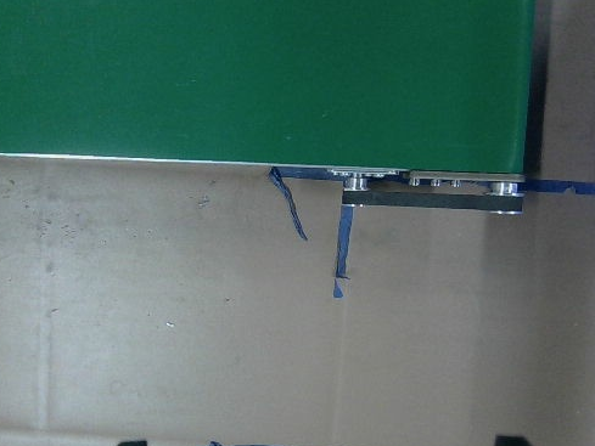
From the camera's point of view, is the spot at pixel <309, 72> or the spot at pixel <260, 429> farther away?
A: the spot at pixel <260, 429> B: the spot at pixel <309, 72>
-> A
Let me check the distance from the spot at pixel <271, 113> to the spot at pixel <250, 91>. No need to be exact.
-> 2 cm
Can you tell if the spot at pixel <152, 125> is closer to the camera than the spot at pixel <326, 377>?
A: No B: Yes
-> B
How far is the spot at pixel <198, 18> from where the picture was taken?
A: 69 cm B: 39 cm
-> B
